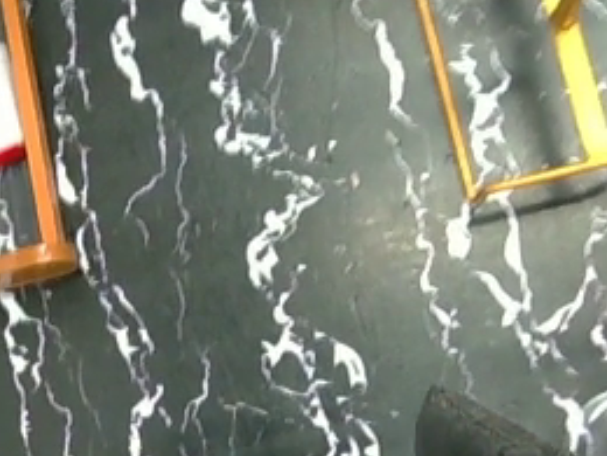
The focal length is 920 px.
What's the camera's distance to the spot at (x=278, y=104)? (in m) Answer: 0.529 meters.
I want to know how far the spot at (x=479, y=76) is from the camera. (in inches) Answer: Roughly 20.6 inches from the viewpoint.
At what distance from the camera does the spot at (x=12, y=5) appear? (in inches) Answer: Estimated at 20.6 inches.
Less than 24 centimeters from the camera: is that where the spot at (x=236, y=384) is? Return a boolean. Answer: False
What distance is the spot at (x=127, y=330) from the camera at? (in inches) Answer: It's about 20.3 inches away.
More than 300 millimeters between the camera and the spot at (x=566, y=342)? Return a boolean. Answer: True
